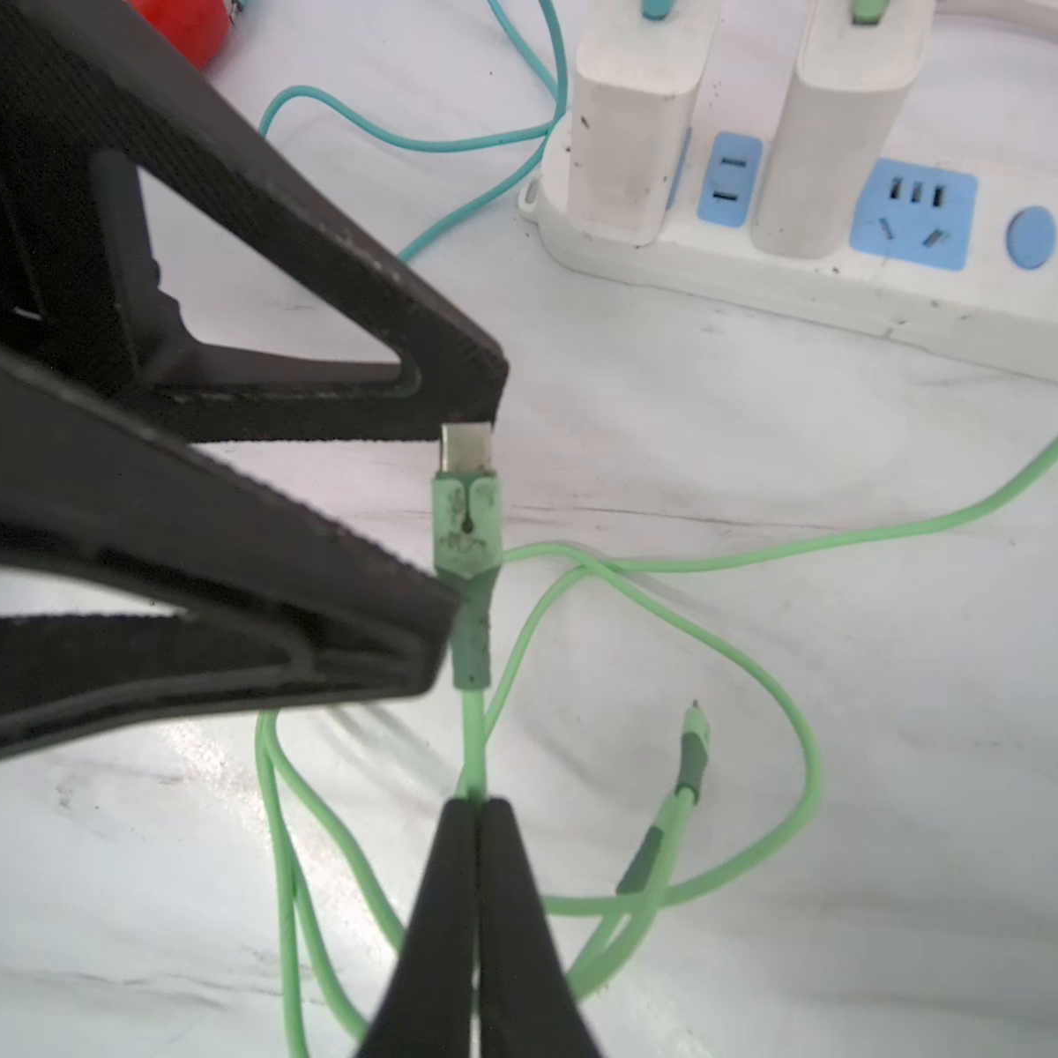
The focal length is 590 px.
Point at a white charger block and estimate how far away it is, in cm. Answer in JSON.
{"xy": [639, 63], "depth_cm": 14.8}
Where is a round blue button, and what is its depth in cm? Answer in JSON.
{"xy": [1033, 233], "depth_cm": 18.2}
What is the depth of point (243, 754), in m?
0.204
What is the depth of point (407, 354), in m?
0.086
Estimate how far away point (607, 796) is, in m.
0.187
